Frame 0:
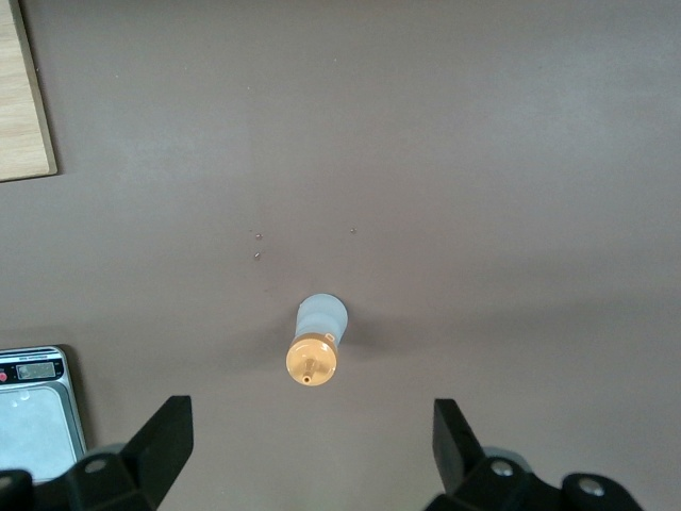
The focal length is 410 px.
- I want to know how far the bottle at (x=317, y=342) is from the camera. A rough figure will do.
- 0.42 m.
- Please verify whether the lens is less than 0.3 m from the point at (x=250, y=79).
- No.
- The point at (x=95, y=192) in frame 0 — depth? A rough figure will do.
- 0.56 m.
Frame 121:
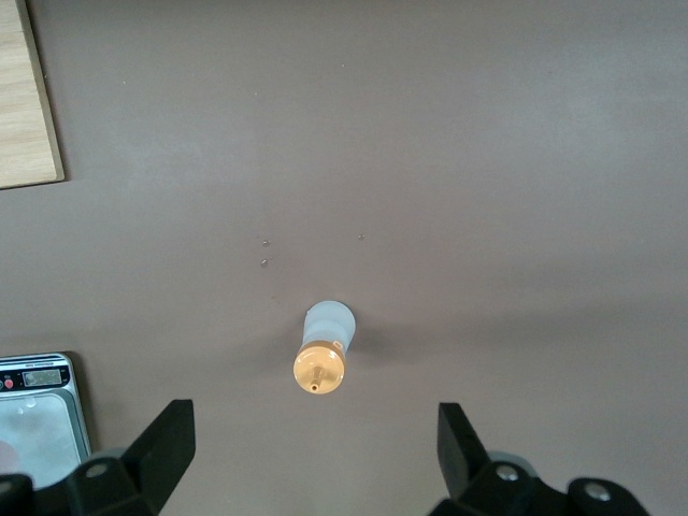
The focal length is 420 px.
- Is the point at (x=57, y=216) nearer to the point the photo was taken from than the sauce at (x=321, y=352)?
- No.
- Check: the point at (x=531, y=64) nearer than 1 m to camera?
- Yes.
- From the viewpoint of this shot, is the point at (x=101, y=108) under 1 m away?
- Yes.
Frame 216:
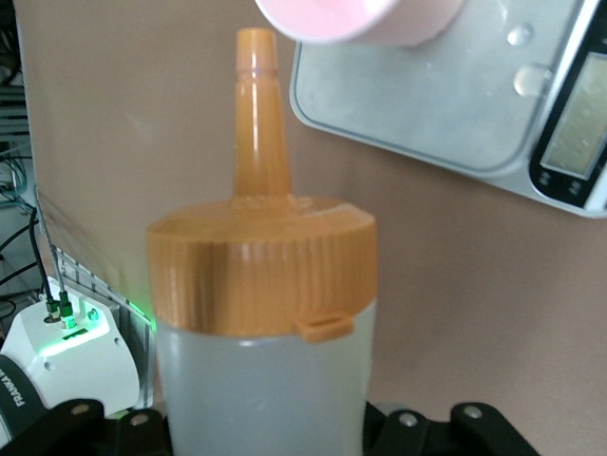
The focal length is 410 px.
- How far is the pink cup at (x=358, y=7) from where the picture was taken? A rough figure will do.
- 0.19 m.
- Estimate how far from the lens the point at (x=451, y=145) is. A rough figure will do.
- 0.21 m.
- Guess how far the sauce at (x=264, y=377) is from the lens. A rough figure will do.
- 0.08 m.
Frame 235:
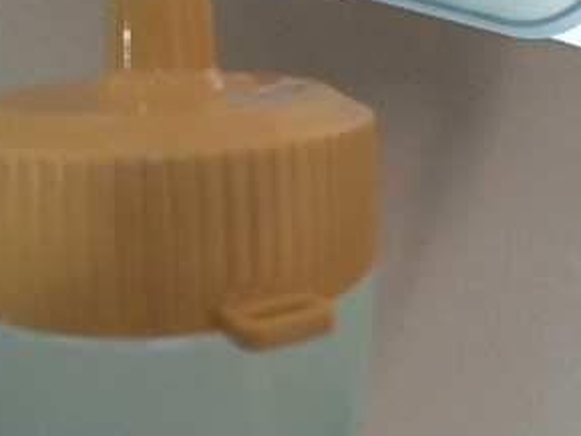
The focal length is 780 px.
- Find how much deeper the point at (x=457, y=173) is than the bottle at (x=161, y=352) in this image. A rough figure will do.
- 0.21 m.
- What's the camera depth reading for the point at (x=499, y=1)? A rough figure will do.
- 0.20 m.
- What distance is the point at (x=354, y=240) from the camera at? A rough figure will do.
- 0.30 m.
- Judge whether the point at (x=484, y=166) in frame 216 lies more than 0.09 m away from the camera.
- Yes.
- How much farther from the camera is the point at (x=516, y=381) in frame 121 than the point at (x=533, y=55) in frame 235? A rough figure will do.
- 0.35 m.
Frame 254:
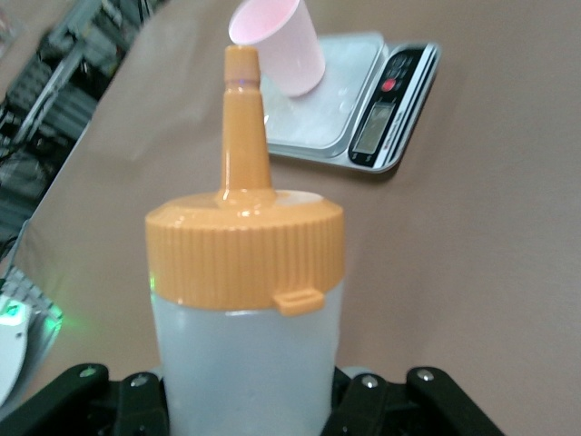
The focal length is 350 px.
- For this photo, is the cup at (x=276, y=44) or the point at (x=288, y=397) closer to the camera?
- The point at (x=288, y=397).
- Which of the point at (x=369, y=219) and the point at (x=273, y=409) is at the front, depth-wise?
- The point at (x=273, y=409).
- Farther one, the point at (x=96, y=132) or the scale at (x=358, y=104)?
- The point at (x=96, y=132).
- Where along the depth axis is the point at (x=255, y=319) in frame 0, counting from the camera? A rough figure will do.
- 0.59 m.
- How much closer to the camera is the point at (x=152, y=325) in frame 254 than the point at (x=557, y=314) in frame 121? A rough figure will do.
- 0.17 m.
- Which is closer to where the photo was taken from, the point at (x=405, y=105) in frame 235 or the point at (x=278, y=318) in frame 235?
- The point at (x=278, y=318) in frame 235.
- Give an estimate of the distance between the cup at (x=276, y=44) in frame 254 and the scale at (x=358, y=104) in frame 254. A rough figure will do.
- 0.10 m.
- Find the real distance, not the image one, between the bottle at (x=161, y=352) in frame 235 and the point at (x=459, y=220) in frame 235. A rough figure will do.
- 0.23 m.
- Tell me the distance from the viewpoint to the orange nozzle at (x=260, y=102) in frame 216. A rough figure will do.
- 0.09 m.
